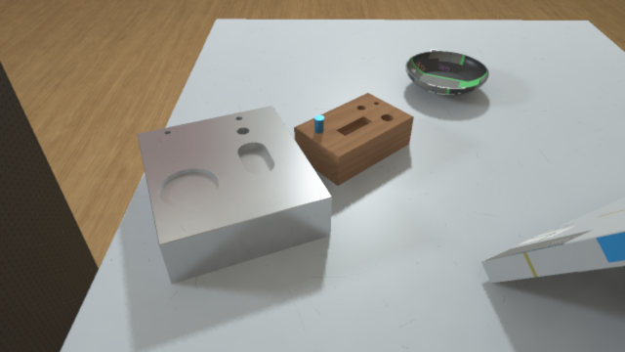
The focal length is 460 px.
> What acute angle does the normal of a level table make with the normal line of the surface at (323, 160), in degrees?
90 degrees
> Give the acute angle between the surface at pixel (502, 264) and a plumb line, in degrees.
0 degrees
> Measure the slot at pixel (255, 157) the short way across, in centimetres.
2.1 centimetres
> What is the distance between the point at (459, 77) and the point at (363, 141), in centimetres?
19.0 centimetres
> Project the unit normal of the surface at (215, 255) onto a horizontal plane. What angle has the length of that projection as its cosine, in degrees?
0 degrees
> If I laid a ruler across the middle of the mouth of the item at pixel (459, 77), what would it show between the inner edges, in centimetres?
8.1 centimetres
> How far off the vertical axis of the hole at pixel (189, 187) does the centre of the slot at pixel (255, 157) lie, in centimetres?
5.2 centimetres
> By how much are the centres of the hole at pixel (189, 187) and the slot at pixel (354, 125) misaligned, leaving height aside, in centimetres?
14.4 centimetres
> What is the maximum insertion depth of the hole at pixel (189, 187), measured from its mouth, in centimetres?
0.3 centimetres
